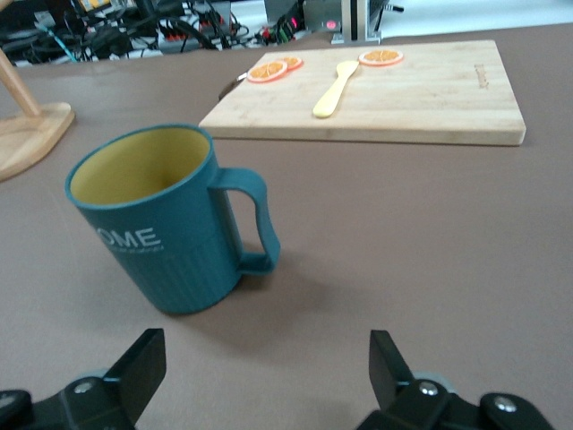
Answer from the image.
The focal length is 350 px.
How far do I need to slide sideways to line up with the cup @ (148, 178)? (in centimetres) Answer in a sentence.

To line the gripper up with the cup @ (148, 178), it needs to move 8.6 centimetres to the left.

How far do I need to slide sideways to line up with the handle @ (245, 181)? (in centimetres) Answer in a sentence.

To line the gripper up with the handle @ (245, 181), it needs to move 1.3 centimetres to the left.

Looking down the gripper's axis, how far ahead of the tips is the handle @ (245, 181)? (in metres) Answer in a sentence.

Projected onto the approach axis, the distance from the fingertips to the handle @ (245, 181) comes to 0.029 metres.

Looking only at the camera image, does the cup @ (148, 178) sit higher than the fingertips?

Yes.

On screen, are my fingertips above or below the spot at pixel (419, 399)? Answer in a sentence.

The fingertips appear above the spot at pixel (419, 399) in the image.

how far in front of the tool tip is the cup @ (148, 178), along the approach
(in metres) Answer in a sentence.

The along-axis distance from the fingertips to the cup @ (148, 178) works out to 0.080 metres.

